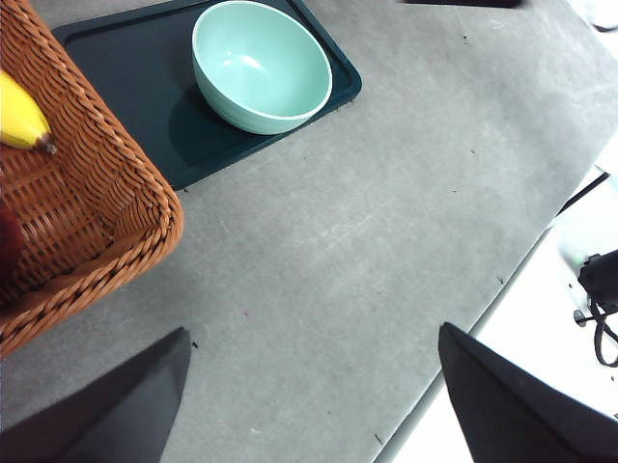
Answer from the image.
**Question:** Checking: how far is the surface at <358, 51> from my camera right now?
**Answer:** The photo places the surface at <358, 51> at a depth of 51.2 centimetres.

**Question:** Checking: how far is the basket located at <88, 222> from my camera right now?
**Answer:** The photo places the basket located at <88, 222> at a depth of 30.4 centimetres.

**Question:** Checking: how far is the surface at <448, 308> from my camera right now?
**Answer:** The photo places the surface at <448, 308> at a depth of 42.2 centimetres.

